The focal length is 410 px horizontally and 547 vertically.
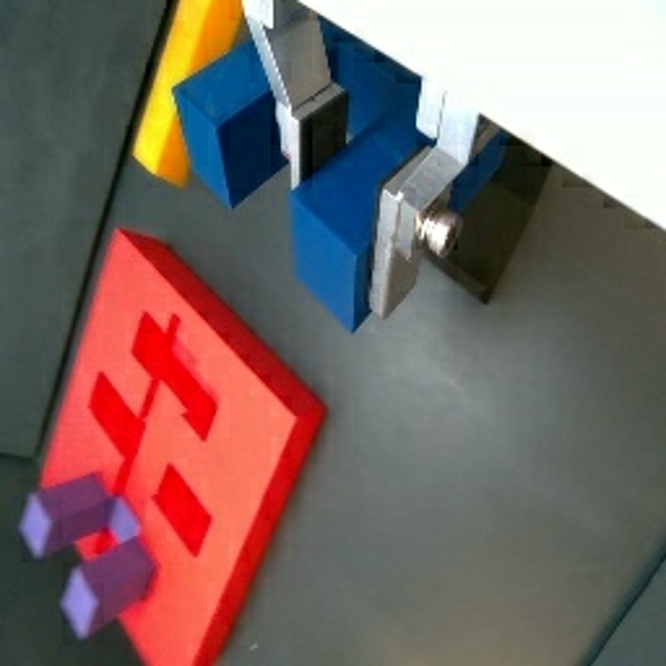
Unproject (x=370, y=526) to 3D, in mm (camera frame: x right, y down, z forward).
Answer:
(36, 115, 326)

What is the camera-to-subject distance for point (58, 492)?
358 millimetres

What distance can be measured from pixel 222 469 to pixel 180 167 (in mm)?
228

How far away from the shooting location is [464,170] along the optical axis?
15.7 centimetres

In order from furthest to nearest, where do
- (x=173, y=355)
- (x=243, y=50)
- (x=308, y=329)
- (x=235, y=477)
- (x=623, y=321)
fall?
(x=173, y=355)
(x=308, y=329)
(x=235, y=477)
(x=623, y=321)
(x=243, y=50)

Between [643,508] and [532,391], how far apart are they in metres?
0.080

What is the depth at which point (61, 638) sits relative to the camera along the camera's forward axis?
0.416m

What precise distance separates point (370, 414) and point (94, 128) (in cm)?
37.1

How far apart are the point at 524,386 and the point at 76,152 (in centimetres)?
46.7

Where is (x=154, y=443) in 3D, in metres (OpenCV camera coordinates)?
(-0.156, 0.074, 0.371)

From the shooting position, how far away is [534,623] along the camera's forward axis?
0.898ft

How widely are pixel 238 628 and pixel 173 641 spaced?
0.061 m

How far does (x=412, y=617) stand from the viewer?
1.018 feet

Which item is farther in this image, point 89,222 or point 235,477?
point 89,222

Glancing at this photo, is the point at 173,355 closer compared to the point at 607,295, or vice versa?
the point at 607,295

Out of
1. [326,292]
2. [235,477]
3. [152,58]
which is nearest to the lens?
[326,292]

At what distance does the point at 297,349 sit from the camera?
0.356 m

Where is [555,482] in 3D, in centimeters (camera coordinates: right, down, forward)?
(15.3, 7.3, 26.9)

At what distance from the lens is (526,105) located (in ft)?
0.217

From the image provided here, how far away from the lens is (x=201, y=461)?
0.334 meters

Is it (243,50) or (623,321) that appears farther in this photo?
(623,321)

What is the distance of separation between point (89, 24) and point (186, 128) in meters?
0.326

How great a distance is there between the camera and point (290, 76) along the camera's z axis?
134 mm
